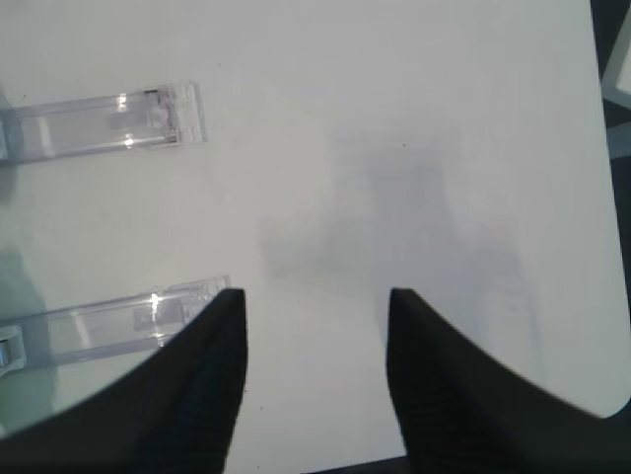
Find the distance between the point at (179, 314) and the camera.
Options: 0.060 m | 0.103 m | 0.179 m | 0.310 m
0.310 m

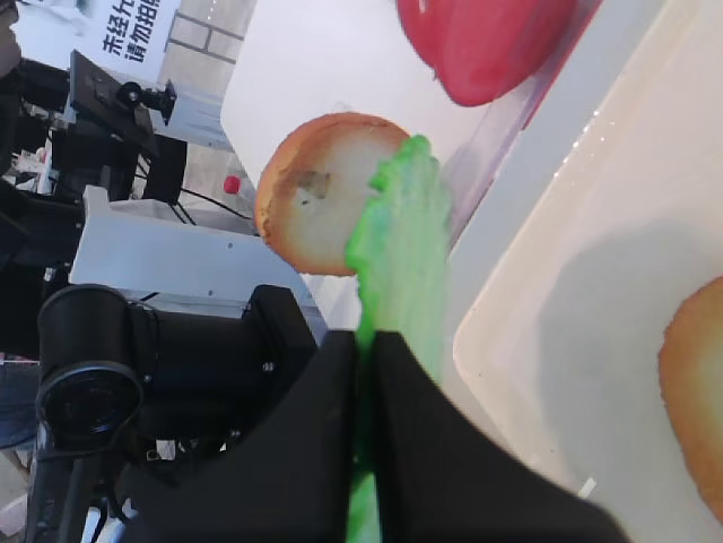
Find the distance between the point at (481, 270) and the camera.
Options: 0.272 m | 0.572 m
0.272 m

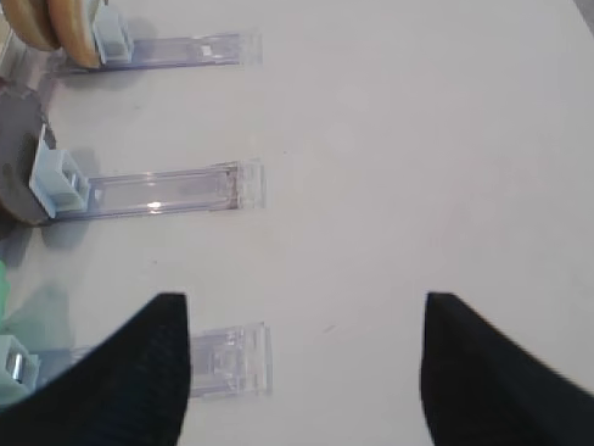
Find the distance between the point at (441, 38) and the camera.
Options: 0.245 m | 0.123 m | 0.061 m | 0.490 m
0.490 m

